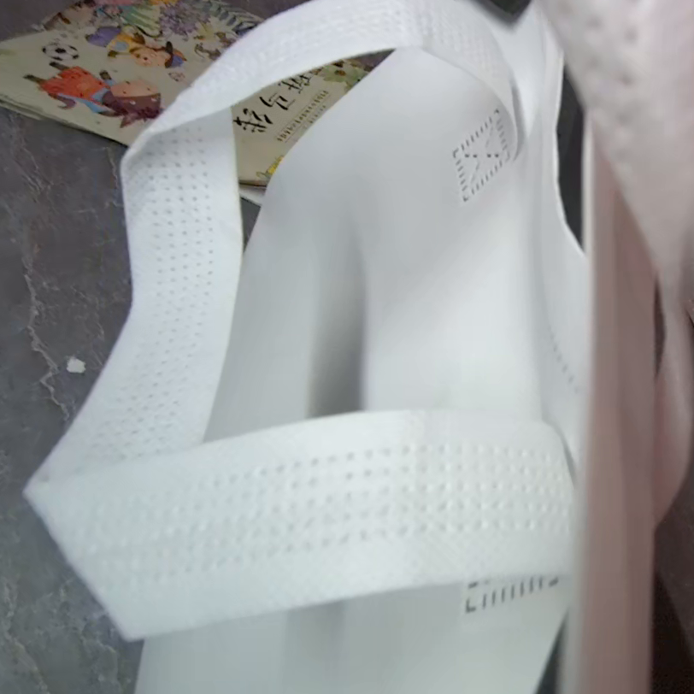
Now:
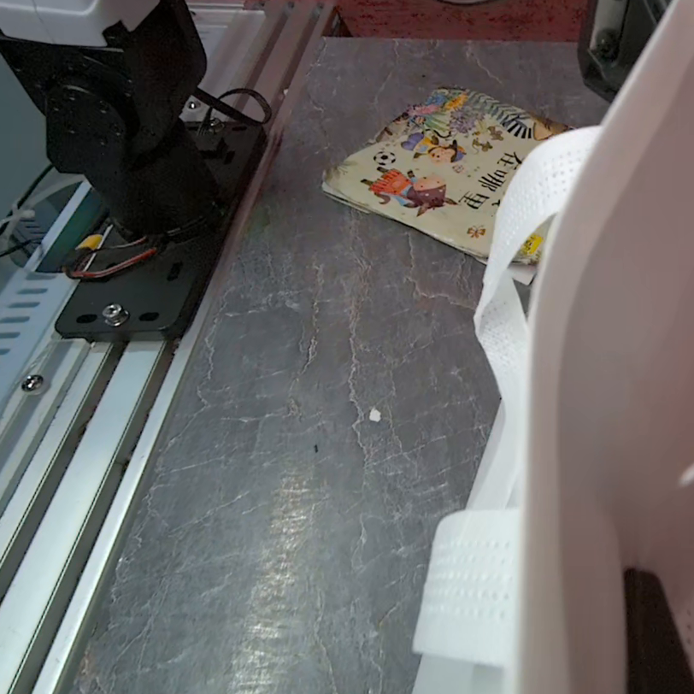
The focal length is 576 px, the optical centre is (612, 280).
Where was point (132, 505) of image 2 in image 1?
out of view
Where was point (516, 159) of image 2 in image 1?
hidden
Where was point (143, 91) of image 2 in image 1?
moved
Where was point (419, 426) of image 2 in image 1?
hidden
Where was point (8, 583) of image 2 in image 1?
out of view
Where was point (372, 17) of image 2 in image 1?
out of view
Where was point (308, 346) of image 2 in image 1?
out of view
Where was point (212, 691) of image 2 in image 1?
out of view
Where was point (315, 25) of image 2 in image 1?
out of view
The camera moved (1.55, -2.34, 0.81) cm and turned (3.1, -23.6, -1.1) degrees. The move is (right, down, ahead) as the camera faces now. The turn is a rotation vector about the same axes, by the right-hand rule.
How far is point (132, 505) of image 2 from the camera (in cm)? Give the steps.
In image 1: out of view, so can't triangulate
Depth ~ 30.0 cm
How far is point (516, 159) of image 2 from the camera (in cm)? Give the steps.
In image 1: hidden, so can't triangulate
Depth ~ 48.7 cm
